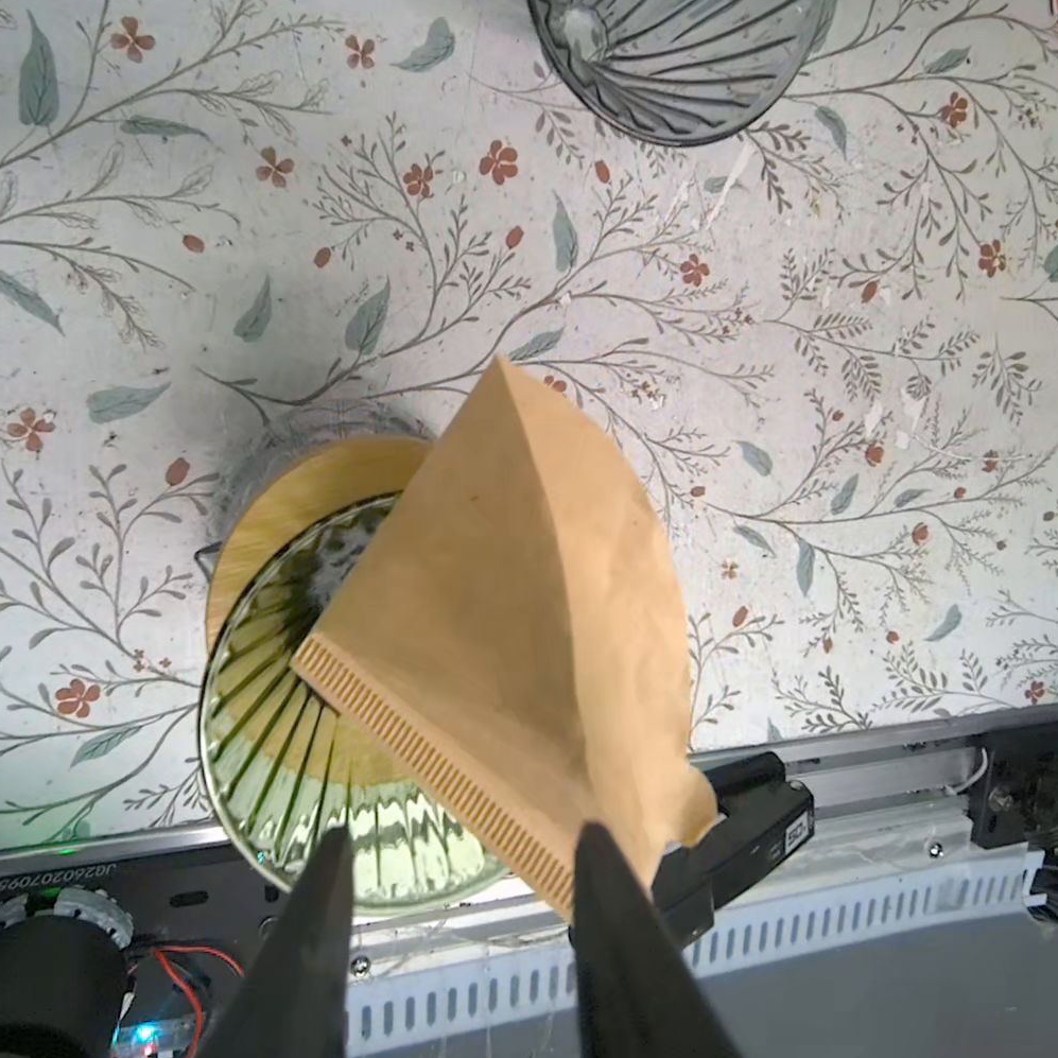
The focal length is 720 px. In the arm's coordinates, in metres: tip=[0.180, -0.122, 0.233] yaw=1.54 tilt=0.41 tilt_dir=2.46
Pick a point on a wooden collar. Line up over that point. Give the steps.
Wooden collar: at (278, 496)
Where the gripper would land: (316, 511)
Offset right in the picture ~ -0.019 m
Offset up in the picture ~ 0.026 m
Picture right, in the arm's axes = (cos(yaw), sin(yaw)) = (cos(1.54), sin(1.54)) = (0.031, 1.000)
Picture up, in the arm's axes = (-sin(yaw), cos(yaw)) = (-1.000, 0.031)
Move = offset right * picture right + offset up * picture up = -0.019 * (0.031, 1.000) + 0.026 * (-1.000, 0.031) = (-0.027, -0.018) m
Goal = tip + move = (0.180, -0.122) + (-0.027, -0.018) = (0.153, -0.140) m
Length of the move = sqrt((-0.027)**2 + (-0.018)**2) = 0.032 m
Lined up already (within 0.02 m)? 0.032 >= 0.02, so no
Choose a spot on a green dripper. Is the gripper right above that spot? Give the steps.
Green dripper: at (278, 738)
Where the gripper would land: (316, 511)
Offset right in the picture ~ -0.021 m
Offset up in the picture ~ -0.025 m
Picture right, in the arm's axes = (cos(yaw), sin(yaw)) = (cos(1.54), sin(1.54)) = (0.031, 1.000)
Picture up, in the arm's axes = (-sin(yaw), cos(yaw)) = (-1.000, 0.031)
Move = offset right * picture right + offset up * picture up = -0.021 * (0.031, 1.000) + (-0.025) * (-1.000, 0.031) = (0.024, -0.022) m
Goal = tip + move = (0.180, -0.122) + (0.024, -0.022) = (0.204, -0.144) m
Length of the move = sqrt(0.024**2 + (-0.022)**2) = 0.033 m
Lined up (within 0.02 m)? 0.033 >= 0.02, so no
